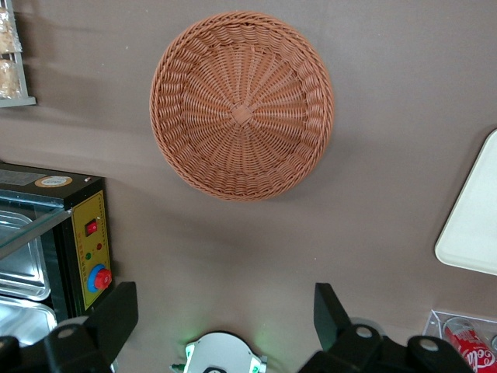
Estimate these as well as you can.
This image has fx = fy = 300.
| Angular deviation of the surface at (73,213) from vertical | 0 deg |
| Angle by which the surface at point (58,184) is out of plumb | 0 deg |
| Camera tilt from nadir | 22 deg |
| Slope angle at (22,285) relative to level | 24 deg |
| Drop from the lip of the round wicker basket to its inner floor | 43 millimeters |
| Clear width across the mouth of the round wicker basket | 275 millimeters |
